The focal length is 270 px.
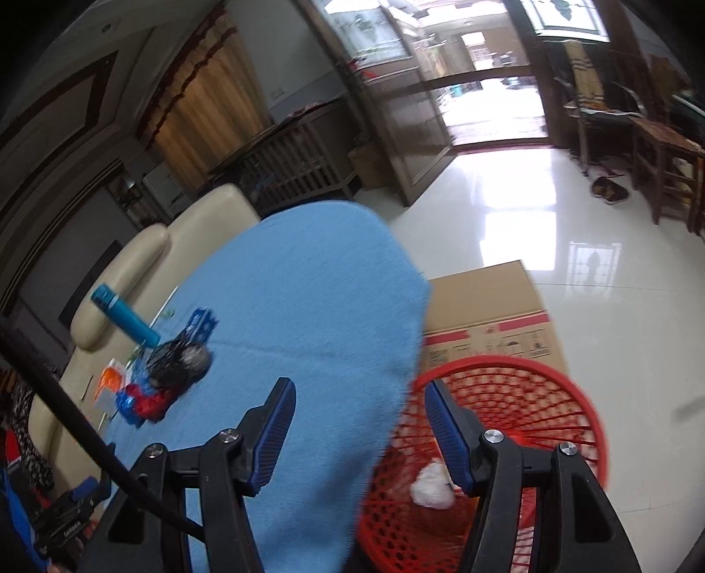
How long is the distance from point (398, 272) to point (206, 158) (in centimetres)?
395.0

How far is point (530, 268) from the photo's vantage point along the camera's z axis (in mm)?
957

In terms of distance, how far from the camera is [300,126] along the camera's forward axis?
5.395ft

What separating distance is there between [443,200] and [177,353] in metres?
1.68

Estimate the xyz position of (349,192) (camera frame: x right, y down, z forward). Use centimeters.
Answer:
(-6.2, -97.5, 208.1)

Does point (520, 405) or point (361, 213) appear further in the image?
point (361, 213)

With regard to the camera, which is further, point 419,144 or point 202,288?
point 419,144

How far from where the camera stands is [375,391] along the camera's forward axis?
0.777 ft

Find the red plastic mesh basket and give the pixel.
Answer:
[507, 397]

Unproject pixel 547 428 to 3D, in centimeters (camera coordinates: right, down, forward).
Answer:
(19.5, 12.0, 20.8)

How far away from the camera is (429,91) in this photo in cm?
157.3

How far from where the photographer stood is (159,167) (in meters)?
3.10

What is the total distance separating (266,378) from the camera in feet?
0.99

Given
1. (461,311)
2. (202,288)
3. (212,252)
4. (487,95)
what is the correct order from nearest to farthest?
(461,311), (202,288), (212,252), (487,95)

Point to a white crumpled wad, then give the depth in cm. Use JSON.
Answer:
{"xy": [432, 485], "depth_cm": 26.4}

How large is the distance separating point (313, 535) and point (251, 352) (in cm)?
24.8

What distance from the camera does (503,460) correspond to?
2.40 inches

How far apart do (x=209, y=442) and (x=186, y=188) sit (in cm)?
490.5

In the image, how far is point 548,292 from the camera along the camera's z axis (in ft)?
2.78
